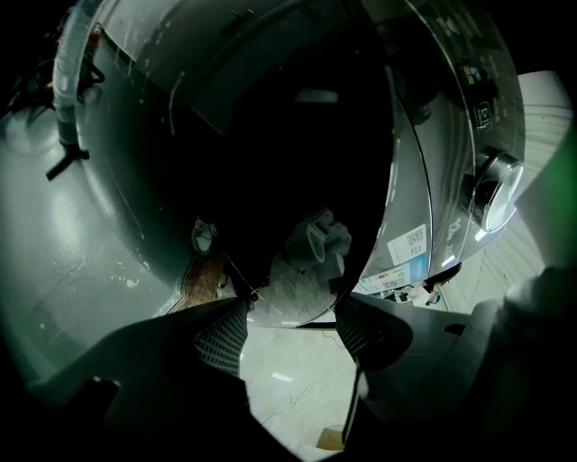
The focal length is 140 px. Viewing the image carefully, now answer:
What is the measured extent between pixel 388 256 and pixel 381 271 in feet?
0.076

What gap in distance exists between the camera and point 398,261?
103mm

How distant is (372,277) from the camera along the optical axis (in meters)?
0.124

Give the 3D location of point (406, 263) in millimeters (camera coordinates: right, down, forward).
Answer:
(111, 32, 104)

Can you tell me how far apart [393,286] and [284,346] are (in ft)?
4.132

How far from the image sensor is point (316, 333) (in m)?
1.306

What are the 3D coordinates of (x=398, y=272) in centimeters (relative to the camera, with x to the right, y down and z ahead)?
(11.0, 4.3, 11.4)

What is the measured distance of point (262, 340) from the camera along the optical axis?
85.7 centimetres

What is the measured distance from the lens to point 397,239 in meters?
0.088

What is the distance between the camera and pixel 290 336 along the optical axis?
1054 millimetres

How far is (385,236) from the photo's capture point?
0.089m

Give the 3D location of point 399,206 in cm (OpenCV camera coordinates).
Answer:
(7.0, -1.5, 7.2)

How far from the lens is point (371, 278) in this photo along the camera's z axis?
0.126 m

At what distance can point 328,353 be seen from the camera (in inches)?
51.40
